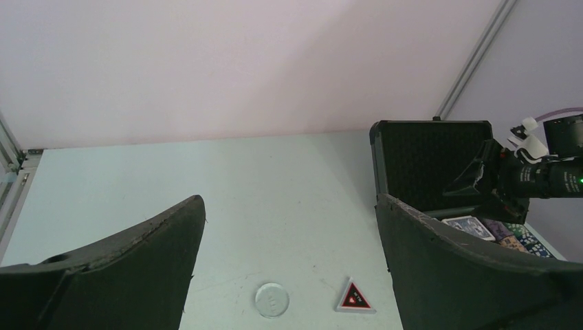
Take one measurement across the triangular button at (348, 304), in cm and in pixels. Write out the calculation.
Actual span ≈ 5.2 cm
Edge pixels: (340, 311), (363, 295)
Span in the image = √((363 - 340)² + (311 - 295)²) = 28 px
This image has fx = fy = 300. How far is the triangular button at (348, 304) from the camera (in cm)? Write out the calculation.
Distance = focal length · actual span / span in the image = 300 · 5.2 / 28 = 55.7 cm
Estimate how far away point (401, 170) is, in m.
0.640
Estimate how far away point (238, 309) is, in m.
0.475
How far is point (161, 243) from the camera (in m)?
0.100
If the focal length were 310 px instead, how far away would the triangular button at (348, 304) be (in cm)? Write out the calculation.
Distance = focal length · actual span / span in the image = 310 · 5.2 / 28 = 57.6 cm
